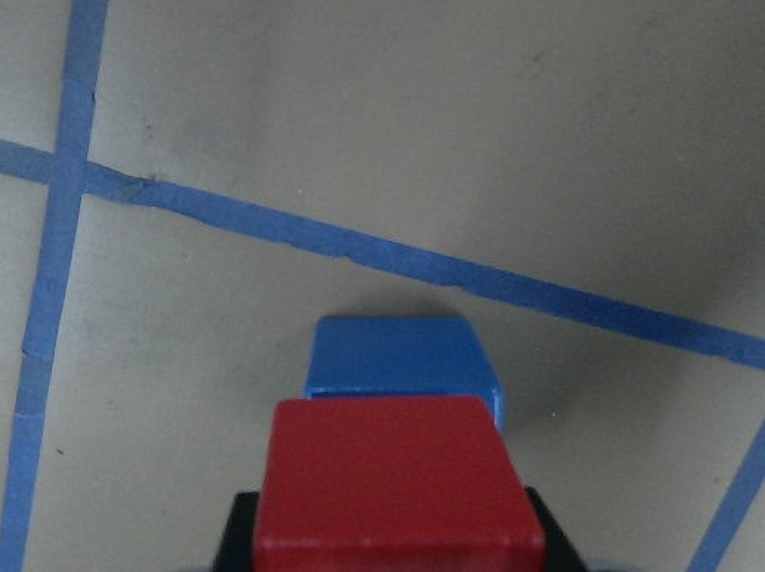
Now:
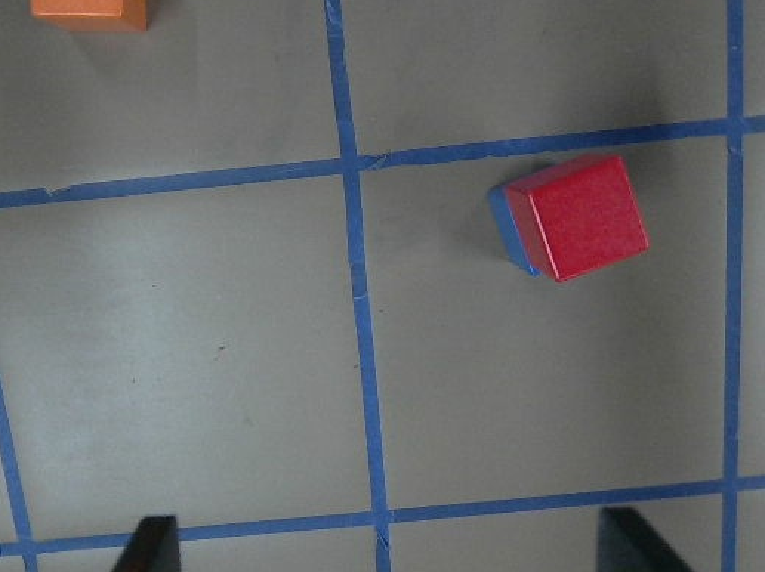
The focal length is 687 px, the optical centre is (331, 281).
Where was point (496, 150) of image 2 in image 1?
[361, 251]
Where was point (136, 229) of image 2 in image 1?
out of view
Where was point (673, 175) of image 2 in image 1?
[661, 409]
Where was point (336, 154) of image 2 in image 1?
[45, 143]
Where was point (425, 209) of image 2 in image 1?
[193, 308]
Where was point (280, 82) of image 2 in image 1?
out of view
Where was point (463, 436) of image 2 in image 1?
out of view
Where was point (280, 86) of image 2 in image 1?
out of view
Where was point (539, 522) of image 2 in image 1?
out of view
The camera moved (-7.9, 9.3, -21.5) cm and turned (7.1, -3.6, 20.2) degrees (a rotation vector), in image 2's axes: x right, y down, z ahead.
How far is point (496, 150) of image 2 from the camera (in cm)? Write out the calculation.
Match in image 1: (361, 251)
Lens distortion: small
Corrected for the turn = (361, 251) rotated by (-7.1, 3.6, -20.2) degrees = (406, 318)
Shift in y = 318 - 150 = 168 px
Pixels from centre = 318 - 281 = 37 px
Depth = (focal length * move down - pixels from centre * move ahead) / shift = (687 * 9.3 - 37 * (-21.5)) / 168 = (6389.1 - (-795.5)) / 168 = 7184.6 / 168 = 42.8 cm
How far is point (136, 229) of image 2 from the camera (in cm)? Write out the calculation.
Match in image 1: out of view, so can't triangulate
Depth by eye ~ 43.6 cm
